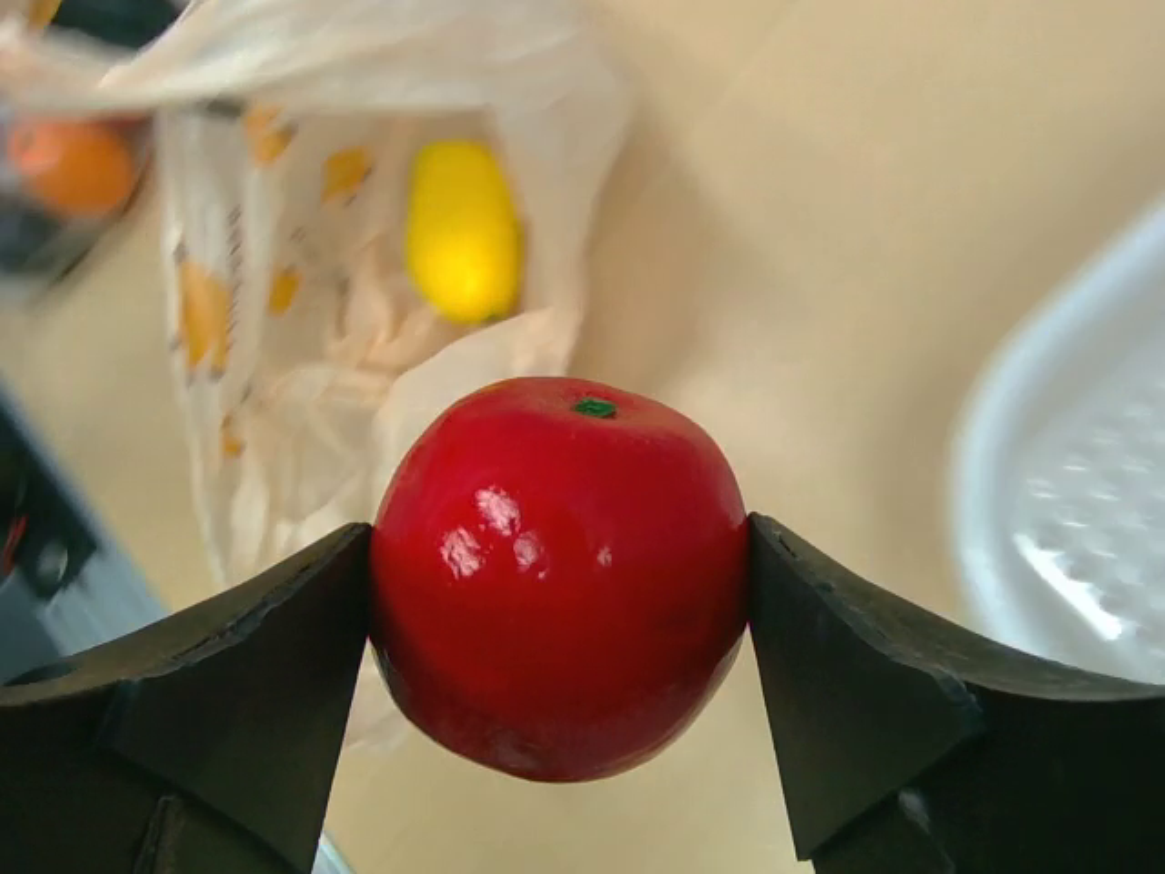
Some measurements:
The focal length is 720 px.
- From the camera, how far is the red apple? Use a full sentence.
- The red apple has a depth from the camera of 11.2 centimetres.
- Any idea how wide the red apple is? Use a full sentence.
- The true width of the red apple is 6.7 centimetres.
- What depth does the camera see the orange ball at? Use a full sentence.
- The orange ball has a depth from the camera of 52.2 centimetres.
